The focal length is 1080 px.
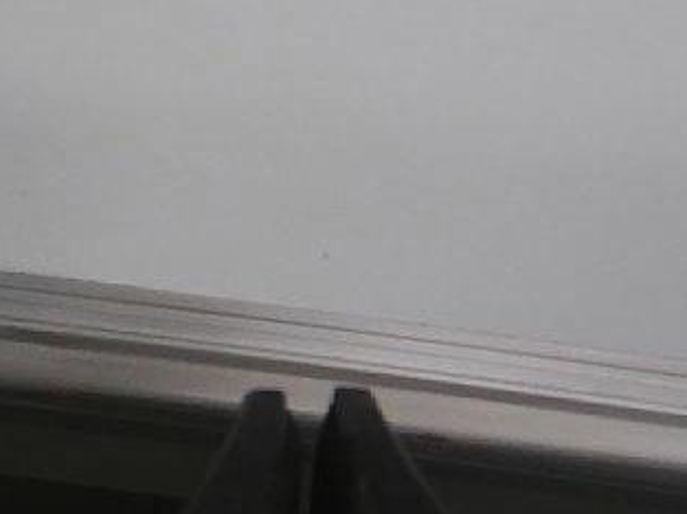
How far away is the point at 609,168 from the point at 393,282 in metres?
0.043

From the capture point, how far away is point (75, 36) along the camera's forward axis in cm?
19.2

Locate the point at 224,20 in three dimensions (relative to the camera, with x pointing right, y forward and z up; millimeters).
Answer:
(-21, 192, 43)

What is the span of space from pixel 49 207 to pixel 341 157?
0.172 ft

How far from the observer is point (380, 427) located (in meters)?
0.104

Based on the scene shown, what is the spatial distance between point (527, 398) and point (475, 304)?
18 millimetres

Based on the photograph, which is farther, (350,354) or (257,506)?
(350,354)

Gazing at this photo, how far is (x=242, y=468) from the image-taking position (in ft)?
0.312

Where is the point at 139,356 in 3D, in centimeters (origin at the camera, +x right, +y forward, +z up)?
(-3.5, 18.8, -1.7)

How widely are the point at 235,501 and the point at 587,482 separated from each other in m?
0.107

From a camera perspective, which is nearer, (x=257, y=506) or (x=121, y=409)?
(x=257, y=506)

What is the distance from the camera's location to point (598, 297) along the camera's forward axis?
190mm

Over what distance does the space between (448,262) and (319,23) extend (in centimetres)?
4.9

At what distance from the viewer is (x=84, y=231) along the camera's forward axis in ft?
0.622

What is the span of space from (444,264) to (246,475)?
10.1cm

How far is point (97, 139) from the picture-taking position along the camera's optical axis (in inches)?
7.50

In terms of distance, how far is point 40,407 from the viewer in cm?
17.7

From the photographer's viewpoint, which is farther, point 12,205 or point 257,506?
point 12,205

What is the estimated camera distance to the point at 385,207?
19.1 cm

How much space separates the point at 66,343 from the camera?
0.615 ft

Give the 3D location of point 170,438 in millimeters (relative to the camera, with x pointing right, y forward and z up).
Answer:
(-28, 178, -29)
